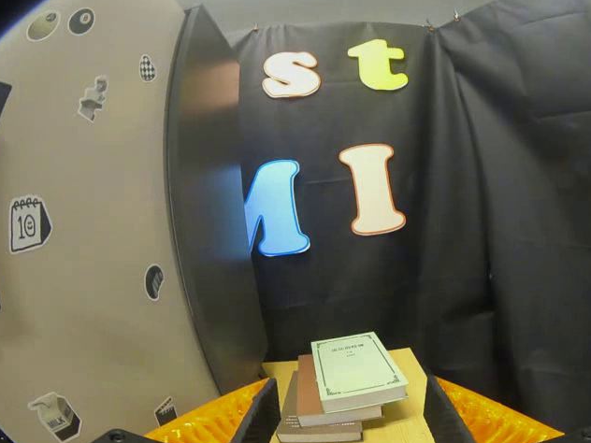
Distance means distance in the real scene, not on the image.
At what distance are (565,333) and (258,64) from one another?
1291mm

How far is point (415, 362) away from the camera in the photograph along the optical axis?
0.637 meters

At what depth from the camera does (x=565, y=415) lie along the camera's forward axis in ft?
1.189

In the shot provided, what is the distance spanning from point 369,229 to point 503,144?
48.0cm

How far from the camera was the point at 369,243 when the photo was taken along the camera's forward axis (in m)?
0.836

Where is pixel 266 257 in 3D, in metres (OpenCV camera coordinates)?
(-0.084, 0.116, 0.850)

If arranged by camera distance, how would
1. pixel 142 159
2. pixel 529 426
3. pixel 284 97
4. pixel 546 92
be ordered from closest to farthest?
pixel 529 426 → pixel 142 159 → pixel 546 92 → pixel 284 97

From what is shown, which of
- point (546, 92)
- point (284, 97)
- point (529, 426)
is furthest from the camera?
point (284, 97)

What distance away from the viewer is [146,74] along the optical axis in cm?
30.9

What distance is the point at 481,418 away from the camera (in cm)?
7.3

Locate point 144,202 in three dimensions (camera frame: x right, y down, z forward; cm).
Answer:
(-17.9, -3.1, 31.9)

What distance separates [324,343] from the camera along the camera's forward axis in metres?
0.654

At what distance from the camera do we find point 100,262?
0.235 metres

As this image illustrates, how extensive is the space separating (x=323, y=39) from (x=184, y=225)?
3.104ft

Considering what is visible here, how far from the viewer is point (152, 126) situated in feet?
1.104

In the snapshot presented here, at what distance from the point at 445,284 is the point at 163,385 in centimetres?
79.6

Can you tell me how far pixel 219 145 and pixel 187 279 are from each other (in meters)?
0.315

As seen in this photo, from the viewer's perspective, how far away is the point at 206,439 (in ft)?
0.248

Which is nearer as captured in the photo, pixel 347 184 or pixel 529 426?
pixel 529 426

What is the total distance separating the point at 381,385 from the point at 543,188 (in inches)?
25.57

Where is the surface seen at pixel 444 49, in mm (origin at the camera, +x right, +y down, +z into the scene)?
(478, -732, 801)

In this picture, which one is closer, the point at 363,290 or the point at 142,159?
the point at 142,159

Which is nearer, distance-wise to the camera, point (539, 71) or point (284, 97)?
point (539, 71)
